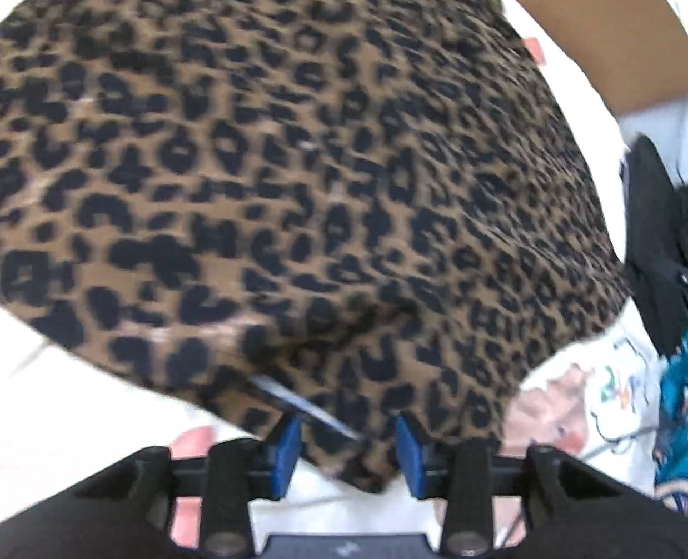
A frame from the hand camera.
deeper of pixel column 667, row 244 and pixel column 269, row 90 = pixel column 667, row 244
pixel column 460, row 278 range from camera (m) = 0.244
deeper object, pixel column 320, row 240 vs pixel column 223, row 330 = pixel column 320, row 240
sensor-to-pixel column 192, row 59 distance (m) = 0.181
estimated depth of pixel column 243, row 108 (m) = 0.191
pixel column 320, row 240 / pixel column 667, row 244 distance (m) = 0.530
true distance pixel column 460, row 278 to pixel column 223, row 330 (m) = 0.145
